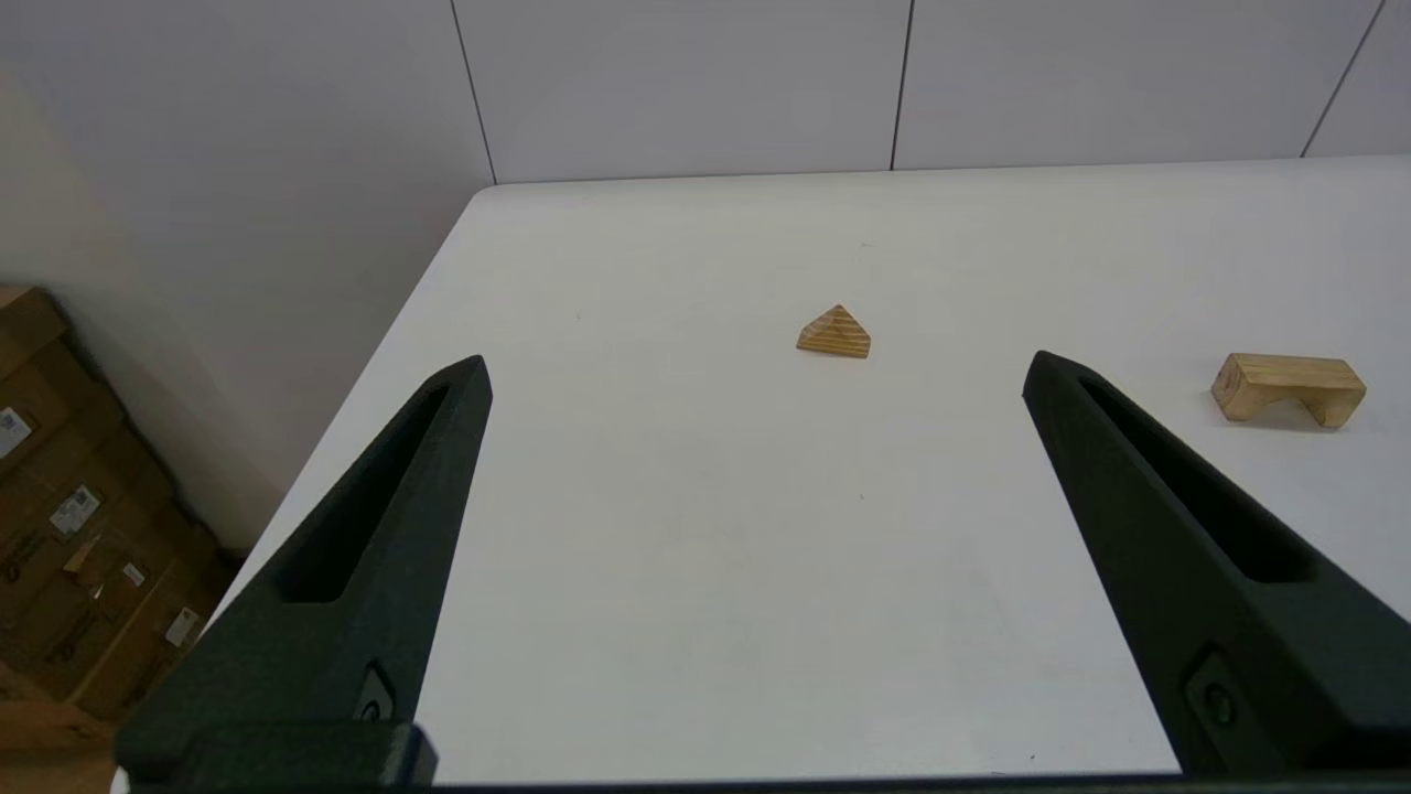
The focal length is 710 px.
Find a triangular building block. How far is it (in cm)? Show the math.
Location: (835, 333)
Opposite edges: (805, 325), (869, 334)
Size in the image = √((869 − 805)² + (334 − 325)²) = 65 px
True size ≈ 4.3 cm
Distance from the camera = focal length × true size / size in the image = 710 × 4.3 / 65 = 47.0 cm
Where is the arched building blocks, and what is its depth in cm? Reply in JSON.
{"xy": [1288, 387], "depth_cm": 39.4}
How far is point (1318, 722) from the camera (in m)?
0.063
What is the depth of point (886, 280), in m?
0.548
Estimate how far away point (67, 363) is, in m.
0.921
